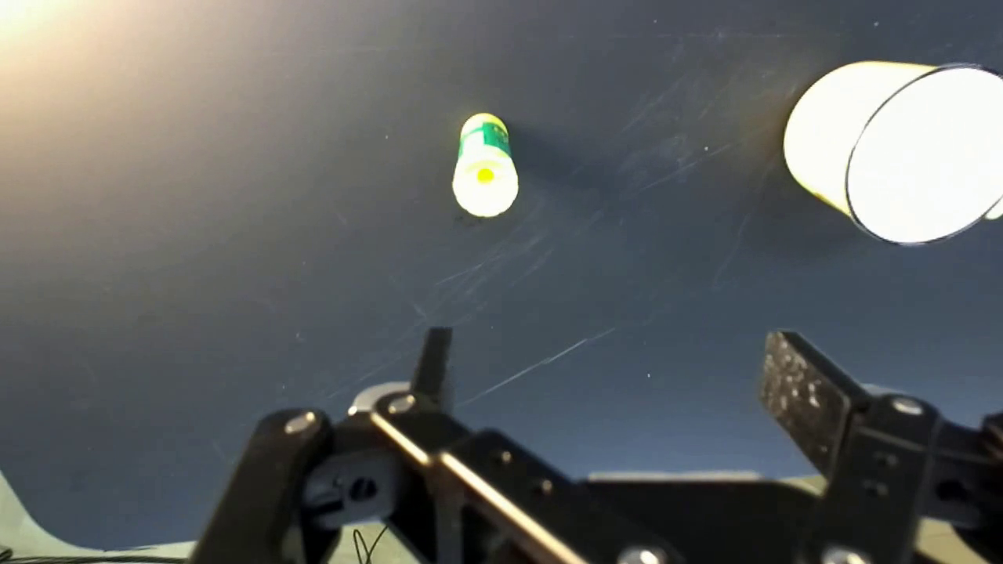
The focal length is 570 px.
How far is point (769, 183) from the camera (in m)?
0.397
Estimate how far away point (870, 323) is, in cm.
44.9
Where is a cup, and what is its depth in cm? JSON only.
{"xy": [893, 135], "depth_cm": 29.6}
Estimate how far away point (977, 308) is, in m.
0.446
